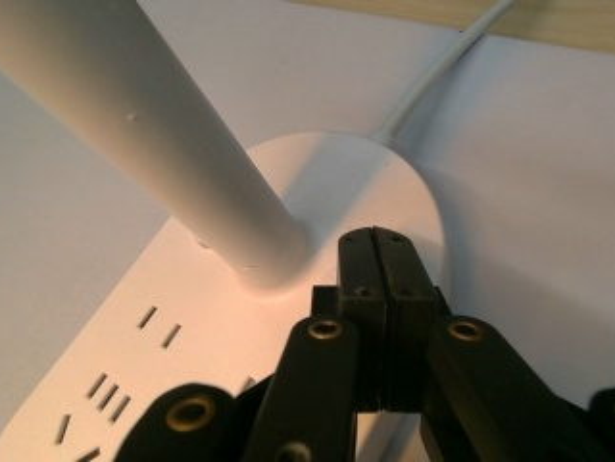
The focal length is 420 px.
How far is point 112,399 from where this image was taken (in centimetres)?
12.5

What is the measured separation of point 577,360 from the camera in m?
0.11

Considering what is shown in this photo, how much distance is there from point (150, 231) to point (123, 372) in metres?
0.08

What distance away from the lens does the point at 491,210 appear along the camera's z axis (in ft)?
0.47

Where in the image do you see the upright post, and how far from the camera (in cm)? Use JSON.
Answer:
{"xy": [141, 126], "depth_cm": 7.0}

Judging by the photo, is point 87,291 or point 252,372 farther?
point 87,291

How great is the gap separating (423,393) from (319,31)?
208 millimetres

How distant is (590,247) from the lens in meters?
0.13

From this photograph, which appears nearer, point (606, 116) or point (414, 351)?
point (414, 351)

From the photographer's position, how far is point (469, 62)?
180mm

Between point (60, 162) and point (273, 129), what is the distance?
14.0 centimetres

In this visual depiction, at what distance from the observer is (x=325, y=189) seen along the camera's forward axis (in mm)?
136

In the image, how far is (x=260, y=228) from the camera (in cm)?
10.2

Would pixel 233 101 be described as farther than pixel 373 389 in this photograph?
Yes

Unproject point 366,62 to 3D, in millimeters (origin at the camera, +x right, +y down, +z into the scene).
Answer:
(29, -82, 203)

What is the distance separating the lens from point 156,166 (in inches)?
3.08

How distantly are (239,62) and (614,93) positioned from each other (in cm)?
18.3

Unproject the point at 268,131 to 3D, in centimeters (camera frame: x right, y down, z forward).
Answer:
(-1.9, -4.8, 20.3)
